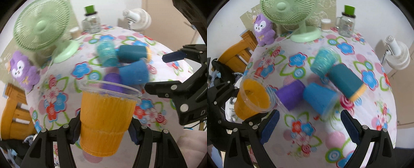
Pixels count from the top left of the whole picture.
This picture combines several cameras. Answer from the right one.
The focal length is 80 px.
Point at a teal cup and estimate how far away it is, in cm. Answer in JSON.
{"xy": [324, 62], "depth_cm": 21.4}
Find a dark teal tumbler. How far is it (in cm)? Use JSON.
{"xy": [346, 82], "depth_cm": 18.8}
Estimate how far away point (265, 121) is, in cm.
7.8
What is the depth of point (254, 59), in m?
0.355
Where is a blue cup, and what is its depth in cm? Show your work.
Position in the image: (318, 98)
Endpoints: (311, 106), (329, 89)
Size in pixels = √((329 − 311)² + (106 − 89)²) = 25 px
Actual size ≈ 5.8 cm
Distance = focal length × actual size ÷ size in pixels = 80 × 5.8 ÷ 25 = 18.6 cm
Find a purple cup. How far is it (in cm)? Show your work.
Position in the image: (290, 95)
Endpoints: (281, 102), (305, 86)
Size in pixels = √((305 − 281)² + (102 − 86)²) = 29 px
Actual size ≈ 7.0 cm
Distance = focal length × actual size ÷ size in pixels = 80 × 7.0 ÷ 29 = 19.3 cm
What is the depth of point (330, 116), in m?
0.207
